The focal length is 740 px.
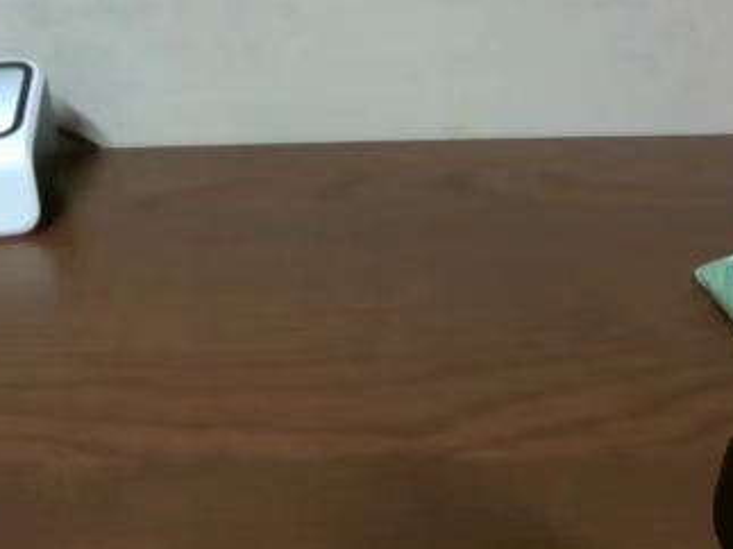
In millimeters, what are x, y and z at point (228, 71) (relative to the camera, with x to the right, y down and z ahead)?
(-110, -161, 574)

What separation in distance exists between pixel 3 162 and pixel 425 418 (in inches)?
12.00

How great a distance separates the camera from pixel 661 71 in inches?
23.05

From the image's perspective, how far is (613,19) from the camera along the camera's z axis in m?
0.560

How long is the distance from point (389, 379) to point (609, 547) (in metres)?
0.124

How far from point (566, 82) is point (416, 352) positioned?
1.014 ft

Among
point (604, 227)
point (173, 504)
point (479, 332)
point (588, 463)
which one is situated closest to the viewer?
point (173, 504)

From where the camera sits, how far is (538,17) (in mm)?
558

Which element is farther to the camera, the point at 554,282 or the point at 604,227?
the point at 604,227

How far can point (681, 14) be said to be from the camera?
56.2 centimetres

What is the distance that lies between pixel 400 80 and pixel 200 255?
0.227 metres

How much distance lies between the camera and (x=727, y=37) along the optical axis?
1.878ft

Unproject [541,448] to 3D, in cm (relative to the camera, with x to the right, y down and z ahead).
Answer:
(7.6, 7.6, 32.9)

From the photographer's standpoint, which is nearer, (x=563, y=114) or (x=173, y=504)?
(x=173, y=504)

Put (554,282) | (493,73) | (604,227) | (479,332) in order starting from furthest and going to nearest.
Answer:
(493,73) → (604,227) → (554,282) → (479,332)

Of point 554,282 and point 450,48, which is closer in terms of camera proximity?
point 554,282

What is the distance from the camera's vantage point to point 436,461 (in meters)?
0.321

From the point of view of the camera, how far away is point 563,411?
34.9 cm

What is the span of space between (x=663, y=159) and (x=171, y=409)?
431 millimetres

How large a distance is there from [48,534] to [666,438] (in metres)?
0.264

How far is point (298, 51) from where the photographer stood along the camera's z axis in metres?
0.566

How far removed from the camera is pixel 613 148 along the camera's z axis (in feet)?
1.977

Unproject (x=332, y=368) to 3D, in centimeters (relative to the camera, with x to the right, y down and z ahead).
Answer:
(-1.8, 4.7, 37.2)
